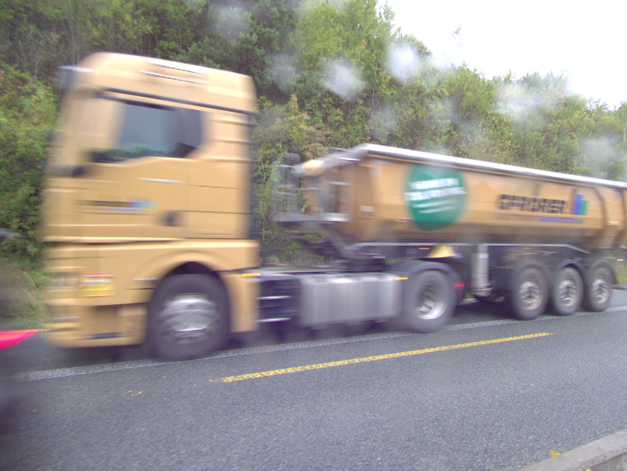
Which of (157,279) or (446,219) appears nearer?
(157,279)

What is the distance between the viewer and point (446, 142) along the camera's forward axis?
283 inches

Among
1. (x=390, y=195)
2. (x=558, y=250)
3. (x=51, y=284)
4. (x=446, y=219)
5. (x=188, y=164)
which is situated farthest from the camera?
(x=558, y=250)

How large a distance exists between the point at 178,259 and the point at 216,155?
132 inches

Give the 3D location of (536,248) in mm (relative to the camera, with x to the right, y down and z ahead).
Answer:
(4736, 273, 8907)

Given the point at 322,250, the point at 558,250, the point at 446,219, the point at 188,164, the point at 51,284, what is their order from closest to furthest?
1. the point at 51,284
2. the point at 188,164
3. the point at 322,250
4. the point at 446,219
5. the point at 558,250

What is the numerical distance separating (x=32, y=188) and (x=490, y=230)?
10883 mm

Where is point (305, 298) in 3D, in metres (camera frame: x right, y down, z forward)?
(-0.11, 0.85, 6.10)

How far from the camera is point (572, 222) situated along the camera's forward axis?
368 inches

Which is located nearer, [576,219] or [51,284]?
[51,284]

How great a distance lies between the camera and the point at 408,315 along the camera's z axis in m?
7.56

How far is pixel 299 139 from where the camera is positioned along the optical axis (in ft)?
19.5

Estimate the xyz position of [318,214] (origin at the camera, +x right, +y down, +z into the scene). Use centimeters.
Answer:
(8, -28, 611)

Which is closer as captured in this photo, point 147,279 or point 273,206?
point 147,279

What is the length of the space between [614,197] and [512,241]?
3.34 metres

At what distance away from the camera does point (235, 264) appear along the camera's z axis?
5527mm

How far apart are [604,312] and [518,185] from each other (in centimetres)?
378

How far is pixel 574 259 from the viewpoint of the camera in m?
9.87

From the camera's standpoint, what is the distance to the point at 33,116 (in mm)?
12232

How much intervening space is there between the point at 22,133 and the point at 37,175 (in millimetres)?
1175

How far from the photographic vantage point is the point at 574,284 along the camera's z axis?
9261mm

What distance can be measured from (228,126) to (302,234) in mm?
1673

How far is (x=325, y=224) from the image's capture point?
6230mm
